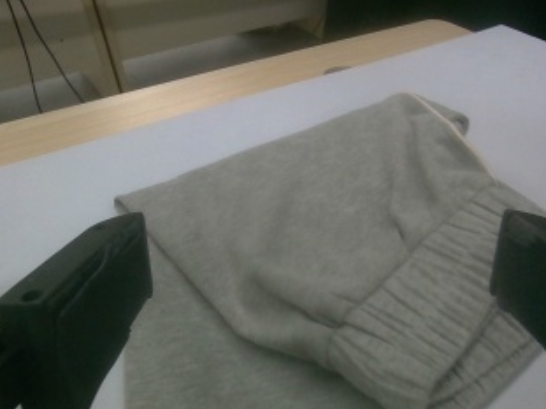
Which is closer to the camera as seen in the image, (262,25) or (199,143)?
(199,143)

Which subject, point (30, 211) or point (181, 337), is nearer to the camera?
point (181, 337)

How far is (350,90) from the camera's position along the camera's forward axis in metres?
0.358

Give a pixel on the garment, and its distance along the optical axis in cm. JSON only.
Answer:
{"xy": [323, 204], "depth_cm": 22.3}

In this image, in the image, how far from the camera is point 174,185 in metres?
0.243

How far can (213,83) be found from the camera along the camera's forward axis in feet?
1.333

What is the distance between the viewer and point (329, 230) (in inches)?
8.23

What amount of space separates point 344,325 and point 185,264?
0.091 metres

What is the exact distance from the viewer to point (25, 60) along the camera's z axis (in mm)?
1116

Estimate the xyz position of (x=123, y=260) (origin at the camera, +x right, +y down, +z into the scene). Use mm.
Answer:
(-31, 12, 80)

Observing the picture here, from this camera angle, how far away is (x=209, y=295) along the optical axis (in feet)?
0.628

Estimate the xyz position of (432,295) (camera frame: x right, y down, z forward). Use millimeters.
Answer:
(70, 40, 164)

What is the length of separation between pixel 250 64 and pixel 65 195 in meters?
0.269

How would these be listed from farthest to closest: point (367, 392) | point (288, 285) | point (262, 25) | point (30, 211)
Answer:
point (262, 25) > point (30, 211) > point (288, 285) > point (367, 392)

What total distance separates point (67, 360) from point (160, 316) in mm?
133

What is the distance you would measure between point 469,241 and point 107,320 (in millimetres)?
159

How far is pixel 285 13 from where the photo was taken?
5.268 feet

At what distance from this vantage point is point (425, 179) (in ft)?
0.709
